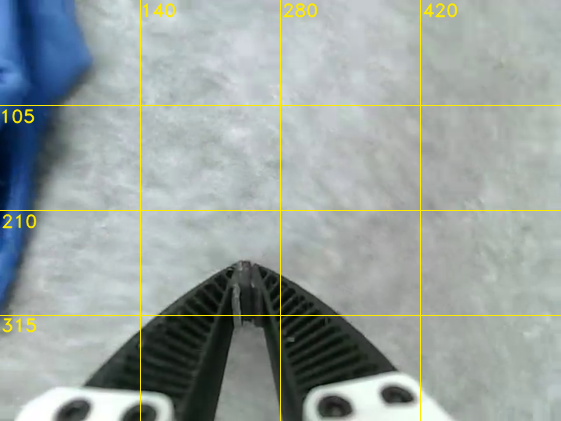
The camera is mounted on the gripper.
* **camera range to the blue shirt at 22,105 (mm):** 98
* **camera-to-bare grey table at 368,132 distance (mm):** 125
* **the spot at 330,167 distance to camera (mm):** 124
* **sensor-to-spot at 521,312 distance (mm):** 145
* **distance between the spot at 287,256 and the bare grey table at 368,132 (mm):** 46
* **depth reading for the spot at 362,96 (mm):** 123
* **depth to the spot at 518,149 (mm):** 136
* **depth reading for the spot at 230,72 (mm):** 115
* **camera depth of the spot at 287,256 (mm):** 125
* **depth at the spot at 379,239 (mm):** 131
